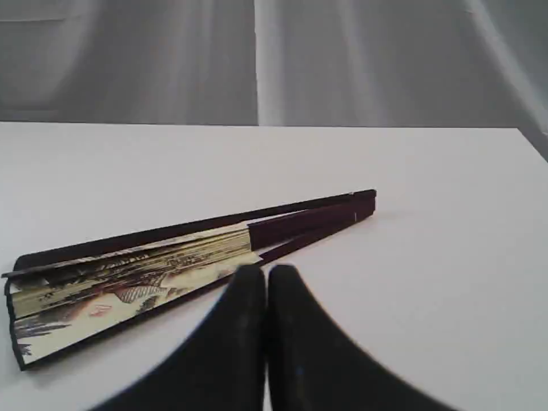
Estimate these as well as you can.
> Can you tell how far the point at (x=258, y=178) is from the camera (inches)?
23 in.
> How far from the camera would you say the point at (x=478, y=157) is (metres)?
0.63 m.
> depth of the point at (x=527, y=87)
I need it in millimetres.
1319 mm.
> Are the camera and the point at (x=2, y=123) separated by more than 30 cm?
Yes.
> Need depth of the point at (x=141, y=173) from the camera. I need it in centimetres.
61 cm.
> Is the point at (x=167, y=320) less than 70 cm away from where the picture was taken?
Yes.
